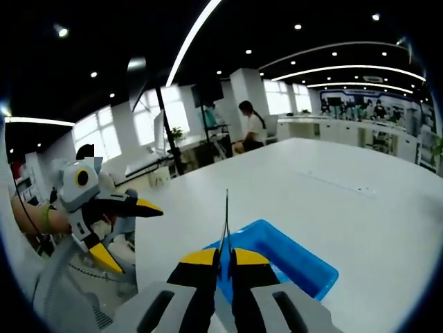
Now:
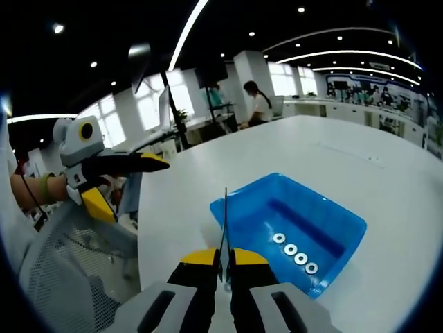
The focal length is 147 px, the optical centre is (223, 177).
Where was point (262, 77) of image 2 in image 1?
[257, 95]
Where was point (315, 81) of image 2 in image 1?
[309, 98]
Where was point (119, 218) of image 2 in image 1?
[114, 239]
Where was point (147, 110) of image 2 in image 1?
[143, 125]
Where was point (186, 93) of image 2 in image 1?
[182, 110]
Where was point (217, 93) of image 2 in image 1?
[212, 113]
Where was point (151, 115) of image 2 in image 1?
[147, 130]
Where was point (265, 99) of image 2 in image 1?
[259, 119]
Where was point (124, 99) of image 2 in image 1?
[122, 112]
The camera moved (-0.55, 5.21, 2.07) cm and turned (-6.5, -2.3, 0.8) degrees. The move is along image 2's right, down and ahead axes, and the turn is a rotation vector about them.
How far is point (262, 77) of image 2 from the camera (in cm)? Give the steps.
Match in image 1: (257, 95)
Lens distortion: too large to triangulate
Estimated depth ≈ 322.2 cm
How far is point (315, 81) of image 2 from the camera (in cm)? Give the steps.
Match in image 1: (309, 98)
Lens distortion: too large to triangulate
Estimated depth ≈ 470.3 cm
